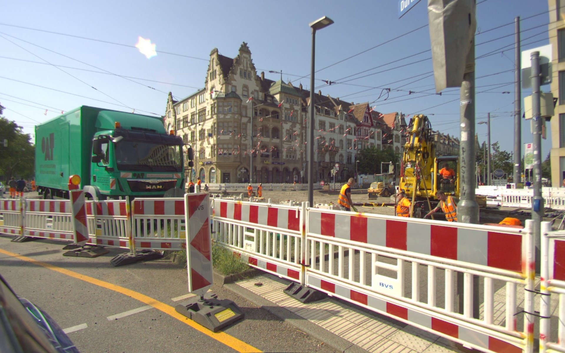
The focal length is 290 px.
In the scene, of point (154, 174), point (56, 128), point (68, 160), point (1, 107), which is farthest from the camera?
point (1, 107)

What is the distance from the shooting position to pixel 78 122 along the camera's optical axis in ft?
28.6

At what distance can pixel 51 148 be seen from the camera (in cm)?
1063

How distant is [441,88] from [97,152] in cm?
900

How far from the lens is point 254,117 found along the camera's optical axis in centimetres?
5224

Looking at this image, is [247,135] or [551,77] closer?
[551,77]

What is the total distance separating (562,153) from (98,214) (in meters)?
34.8

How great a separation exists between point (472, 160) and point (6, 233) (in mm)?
10326

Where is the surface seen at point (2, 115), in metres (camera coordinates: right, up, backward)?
(-53.89, 11.48, -57.33)

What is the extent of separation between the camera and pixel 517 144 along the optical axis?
71.1 ft

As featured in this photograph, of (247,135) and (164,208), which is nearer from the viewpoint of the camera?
(164,208)

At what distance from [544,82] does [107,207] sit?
8033 mm

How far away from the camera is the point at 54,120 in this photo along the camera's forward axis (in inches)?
413

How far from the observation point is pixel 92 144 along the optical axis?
848 cm

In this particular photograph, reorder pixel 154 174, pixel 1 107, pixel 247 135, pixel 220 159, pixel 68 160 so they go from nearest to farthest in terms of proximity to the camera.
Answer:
pixel 154 174
pixel 68 160
pixel 220 159
pixel 247 135
pixel 1 107

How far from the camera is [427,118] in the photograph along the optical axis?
10.5m

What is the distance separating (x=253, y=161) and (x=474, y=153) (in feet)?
166

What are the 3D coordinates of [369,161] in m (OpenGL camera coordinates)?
(20.57, 3.15, -66.41)

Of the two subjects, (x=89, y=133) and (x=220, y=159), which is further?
(x=220, y=159)

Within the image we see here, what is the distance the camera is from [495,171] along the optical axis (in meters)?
33.1

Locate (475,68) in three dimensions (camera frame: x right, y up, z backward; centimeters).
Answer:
(145, 76, -216)

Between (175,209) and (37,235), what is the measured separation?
15.2 ft

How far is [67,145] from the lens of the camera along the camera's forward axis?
943 centimetres
